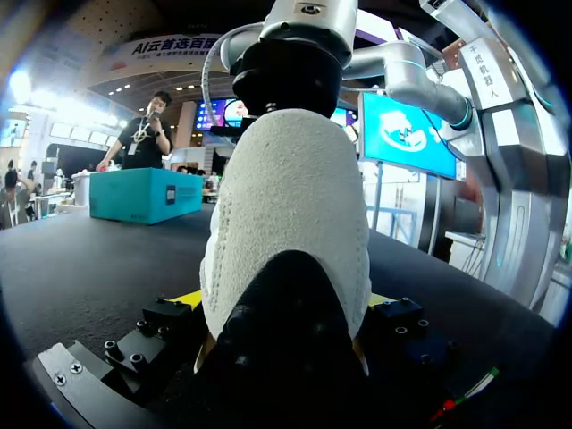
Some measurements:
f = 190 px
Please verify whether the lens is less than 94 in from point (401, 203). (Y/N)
N
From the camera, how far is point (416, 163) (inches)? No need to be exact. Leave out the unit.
52
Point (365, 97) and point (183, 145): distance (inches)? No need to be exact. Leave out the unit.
252
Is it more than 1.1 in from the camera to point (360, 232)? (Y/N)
Y
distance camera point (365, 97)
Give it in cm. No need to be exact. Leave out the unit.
131
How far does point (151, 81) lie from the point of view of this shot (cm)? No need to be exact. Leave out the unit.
404
